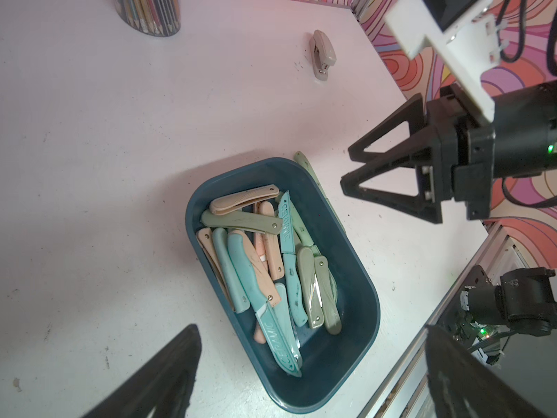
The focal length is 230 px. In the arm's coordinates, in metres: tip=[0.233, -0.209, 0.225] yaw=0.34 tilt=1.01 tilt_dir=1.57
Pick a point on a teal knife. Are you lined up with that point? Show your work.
Teal knife: pixel (265, 315)
Going straight down, the gripper lands at: (234, 332)
Gap right in the picture ~ 0.040 m
Gap up in the picture ~ 0.015 m
Picture right, in the arm's axes = (cos(yaw), sin(yaw)) = (cos(0.34), sin(0.34)) = (0.943, 0.333)
Picture up, in the arm's axes = (-sin(yaw), cos(yaw)) = (-0.333, 0.943)
Move = gap right * picture right + gap up * picture up = 0.040 * (0.943, 0.333) + 0.015 * (-0.333, 0.943) = (0.033, 0.027) m
Goal = tip + move = (0.233, -0.209) + (0.033, 0.027) = (0.266, -0.182) m
Distance to move = sqrt(0.033**2 + 0.027**2) = 0.043 m
Lined up (within 0.02 m)? 0.043 >= 0.02, so no
